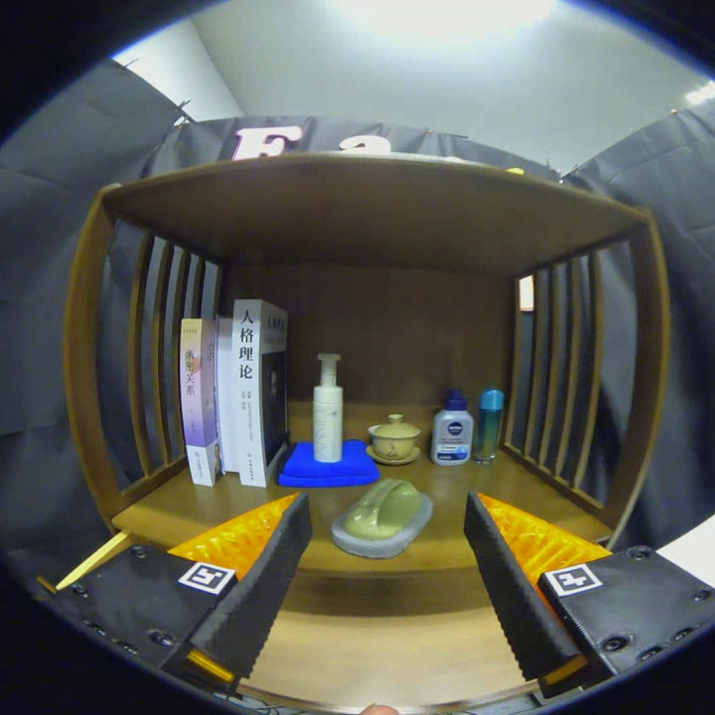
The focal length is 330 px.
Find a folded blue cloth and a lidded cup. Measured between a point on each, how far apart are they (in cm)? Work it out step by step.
Folded blue cloth: at (330, 467), depth ≈ 40.3 cm
Lidded cup: at (394, 439), depth ≈ 46.2 cm
Offset in the image plane ≈ 8.9 cm
Depth offset = 46.2 − 40.3 = 5.9 cm
Straight-line distance = √(offset in the image plane² + depth offset²) = √(8.9² + 5.9²) = 10.7 cm
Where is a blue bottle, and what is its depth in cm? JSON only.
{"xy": [490, 425], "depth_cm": 48.4}
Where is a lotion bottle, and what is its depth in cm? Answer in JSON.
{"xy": [452, 432], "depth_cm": 47.5}
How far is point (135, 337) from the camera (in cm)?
27.6
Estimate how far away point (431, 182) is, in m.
0.226
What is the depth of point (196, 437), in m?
0.330
